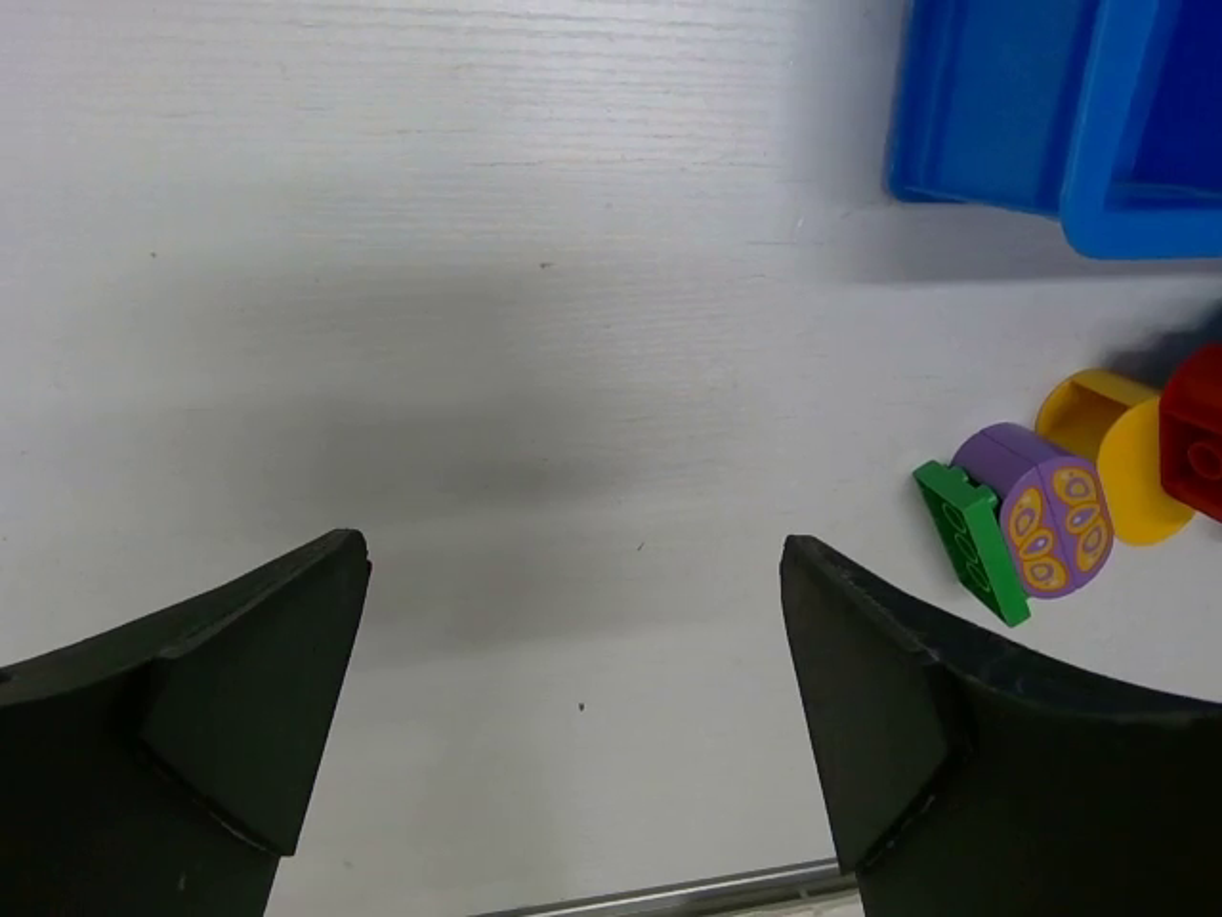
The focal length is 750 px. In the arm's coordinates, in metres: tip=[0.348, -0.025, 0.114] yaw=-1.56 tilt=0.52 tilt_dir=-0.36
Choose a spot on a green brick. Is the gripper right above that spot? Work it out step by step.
Green brick: pixel (961, 505)
Where the gripper would land: (518, 395)
Gap right in the image ~ 0.149 m
Gap up in the image ~ -0.042 m
Image right, in the arm's axes = (cos(yaw), sin(yaw)) = (cos(-1.56), sin(-1.56)) = (0.011, -1.000)
Image up, in the arm's axes = (-sin(yaw), cos(yaw)) = (1.000, 0.011)
Move = gap right * image right + gap up * image up = 0.149 * (0.011, -1.000) + (-0.042) * (1.000, 0.011) = (-0.040, -0.149) m
Target = tip + move = (0.348, -0.025) + (-0.040, -0.149) = (0.308, -0.174) m
Length of the move = sqrt((-0.040)**2 + (-0.149)**2) = 0.154 m
Lined up (within 0.02 m)? 0.154 >= 0.02, so no
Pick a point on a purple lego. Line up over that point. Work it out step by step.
Purple lego: pixel (1054, 516)
Where the gripper would land: (518, 395)
Gap right in the image ~ 0.183 m
Gap up in the image ~ -0.047 m
Image right, in the arm's axes = (cos(yaw), sin(yaw)) = (cos(-1.56), sin(-1.56)) = (0.011, -1.000)
Image up, in the arm's axes = (-sin(yaw), cos(yaw)) = (1.000, 0.011)
Move = gap right * image right + gap up * image up = 0.183 * (0.011, -1.000) + (-0.047) * (1.000, 0.011) = (-0.045, -0.184) m
Target = tip + move = (0.348, -0.025) + (-0.045, -0.184) = (0.303, -0.209) m
Length of the move = sqrt((-0.045)**2 + (-0.184)**2) = 0.189 m
Already lined up (within 0.02 m)? 0.189 >= 0.02, so no
